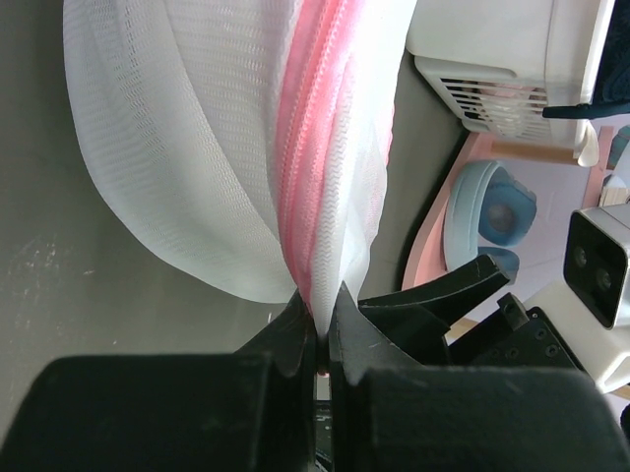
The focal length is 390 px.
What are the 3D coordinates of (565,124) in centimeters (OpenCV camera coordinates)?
(25.9, -11.8, 40.1)

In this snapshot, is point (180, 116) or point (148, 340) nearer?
point (180, 116)

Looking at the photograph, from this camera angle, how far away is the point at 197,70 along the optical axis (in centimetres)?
10.7

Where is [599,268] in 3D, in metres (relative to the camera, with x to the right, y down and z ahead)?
(0.119, 0.014, 0.162)

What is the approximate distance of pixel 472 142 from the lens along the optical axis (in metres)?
0.589

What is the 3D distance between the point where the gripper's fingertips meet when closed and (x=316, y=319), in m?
0.050

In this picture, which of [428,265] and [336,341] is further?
[428,265]

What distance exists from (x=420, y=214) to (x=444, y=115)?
0.445 feet

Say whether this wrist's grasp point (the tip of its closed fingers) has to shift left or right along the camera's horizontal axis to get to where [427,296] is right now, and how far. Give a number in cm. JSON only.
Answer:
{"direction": "right", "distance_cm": 5.7}

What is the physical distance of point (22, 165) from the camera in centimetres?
14.0

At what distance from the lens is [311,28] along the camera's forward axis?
83 mm

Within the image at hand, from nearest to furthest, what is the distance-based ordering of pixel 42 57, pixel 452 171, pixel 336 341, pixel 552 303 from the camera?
1. pixel 336 341
2. pixel 42 57
3. pixel 552 303
4. pixel 452 171

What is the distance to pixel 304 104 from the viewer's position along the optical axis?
0.086 metres

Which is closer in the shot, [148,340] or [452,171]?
[148,340]

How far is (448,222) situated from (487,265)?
329 millimetres

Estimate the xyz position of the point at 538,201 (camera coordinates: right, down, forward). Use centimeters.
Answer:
(41.9, -6.8, 73.1)

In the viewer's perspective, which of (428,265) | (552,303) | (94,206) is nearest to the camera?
(94,206)

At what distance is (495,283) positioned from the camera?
200 mm

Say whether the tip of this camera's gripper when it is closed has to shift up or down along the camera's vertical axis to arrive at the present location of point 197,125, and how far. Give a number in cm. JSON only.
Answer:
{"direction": "up", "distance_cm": 5.3}

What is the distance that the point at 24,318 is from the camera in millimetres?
151

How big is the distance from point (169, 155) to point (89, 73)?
0.128ft

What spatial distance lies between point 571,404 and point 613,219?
6.56 inches

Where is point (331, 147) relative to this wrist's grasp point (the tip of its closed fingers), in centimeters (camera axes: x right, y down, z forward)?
(0.2, -4.0, -6.1)

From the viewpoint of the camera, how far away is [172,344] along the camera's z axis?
8.51 inches

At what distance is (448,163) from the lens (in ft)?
1.873

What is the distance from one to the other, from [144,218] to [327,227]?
0.302 ft

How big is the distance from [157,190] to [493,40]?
0.951 feet
